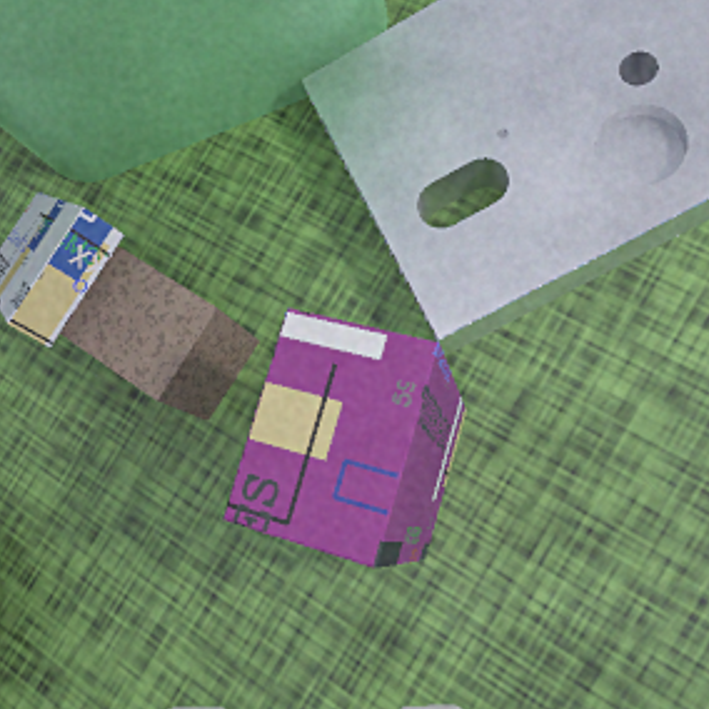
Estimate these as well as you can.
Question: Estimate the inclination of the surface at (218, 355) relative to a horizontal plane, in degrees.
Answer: 90

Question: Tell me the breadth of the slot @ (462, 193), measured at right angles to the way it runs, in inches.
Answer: 1.0

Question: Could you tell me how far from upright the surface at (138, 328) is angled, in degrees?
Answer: 90

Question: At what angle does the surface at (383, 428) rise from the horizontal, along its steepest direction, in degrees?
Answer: 0

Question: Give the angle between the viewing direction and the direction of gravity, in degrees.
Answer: 19

